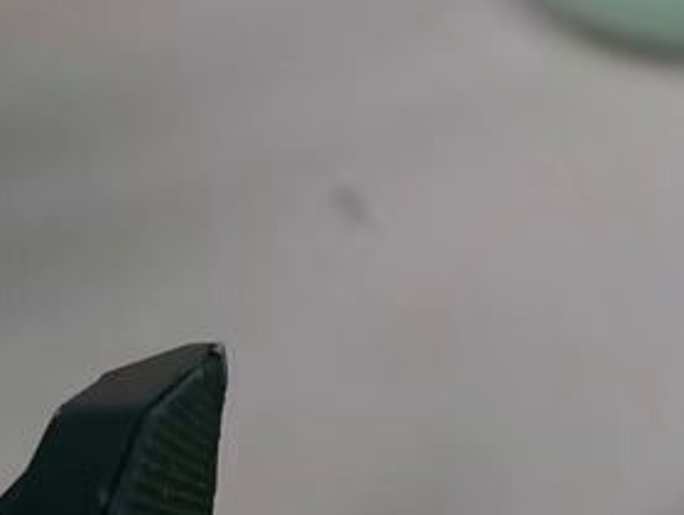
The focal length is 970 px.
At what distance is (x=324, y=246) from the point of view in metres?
0.233

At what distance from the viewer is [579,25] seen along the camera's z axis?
32.9 centimetres

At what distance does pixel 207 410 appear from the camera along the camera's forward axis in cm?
9.5

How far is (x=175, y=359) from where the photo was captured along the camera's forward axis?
94 millimetres

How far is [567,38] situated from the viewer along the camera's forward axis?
1.060 ft

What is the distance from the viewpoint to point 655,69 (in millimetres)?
302
